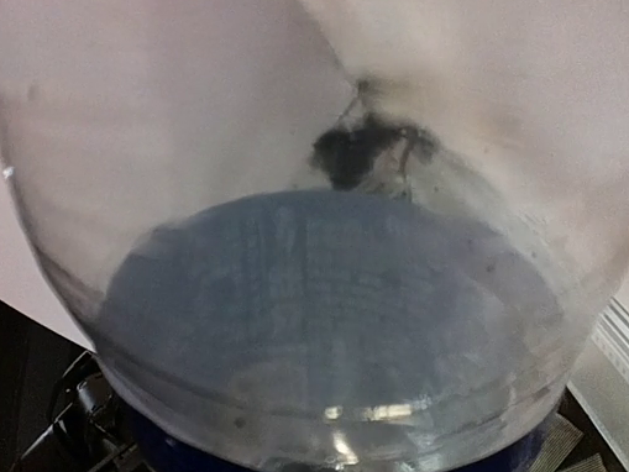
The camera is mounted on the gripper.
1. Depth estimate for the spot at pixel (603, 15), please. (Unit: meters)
0.113 meters
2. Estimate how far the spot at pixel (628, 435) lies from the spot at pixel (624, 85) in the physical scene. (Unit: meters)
0.533 meters
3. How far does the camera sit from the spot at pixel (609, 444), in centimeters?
56.7 centimeters
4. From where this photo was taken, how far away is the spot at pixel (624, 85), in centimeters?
12.7 centimeters
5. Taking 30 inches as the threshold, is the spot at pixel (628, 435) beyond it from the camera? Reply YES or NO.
NO
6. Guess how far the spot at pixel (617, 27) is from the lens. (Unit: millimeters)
111 millimeters
